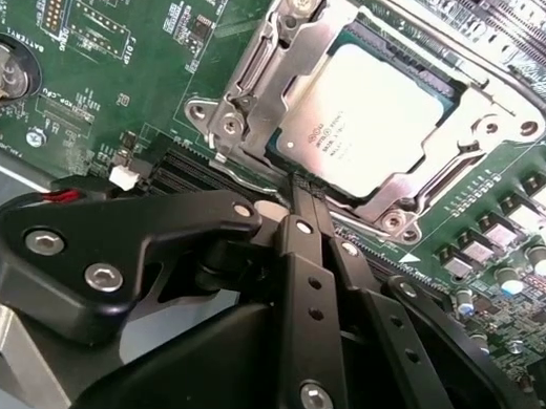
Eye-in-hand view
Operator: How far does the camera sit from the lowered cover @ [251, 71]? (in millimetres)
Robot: around 130 mm
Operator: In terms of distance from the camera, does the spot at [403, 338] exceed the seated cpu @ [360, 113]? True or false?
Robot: false
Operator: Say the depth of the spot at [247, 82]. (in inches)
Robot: around 5.2 in
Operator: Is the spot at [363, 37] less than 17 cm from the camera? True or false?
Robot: true
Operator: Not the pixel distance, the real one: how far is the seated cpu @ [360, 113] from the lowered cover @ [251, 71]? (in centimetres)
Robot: around 3.6 cm
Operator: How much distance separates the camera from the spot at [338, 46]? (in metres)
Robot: around 0.123 m
